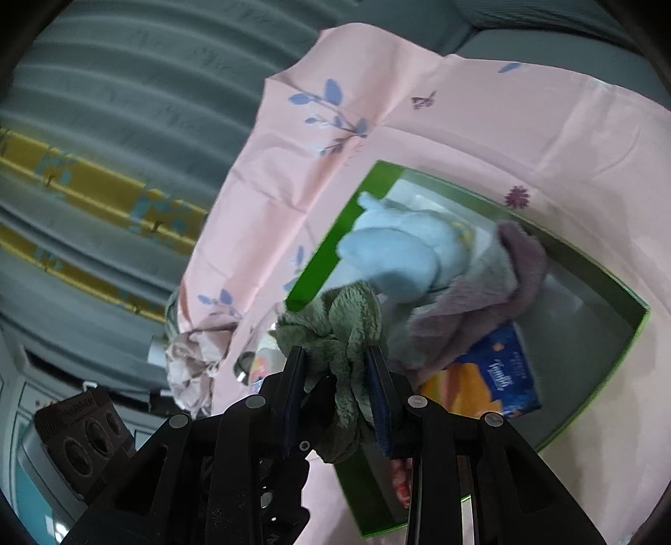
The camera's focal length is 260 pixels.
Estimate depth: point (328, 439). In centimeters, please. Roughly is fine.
The depth is 10cm.

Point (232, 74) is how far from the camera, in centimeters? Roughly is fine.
It's 65cm away.

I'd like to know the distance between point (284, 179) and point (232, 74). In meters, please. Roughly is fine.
0.60m or so.

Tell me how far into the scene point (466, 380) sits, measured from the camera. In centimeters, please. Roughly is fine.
Maybe 12cm.

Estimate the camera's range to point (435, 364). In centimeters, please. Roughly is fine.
I'd say 14cm.

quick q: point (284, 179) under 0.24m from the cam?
No

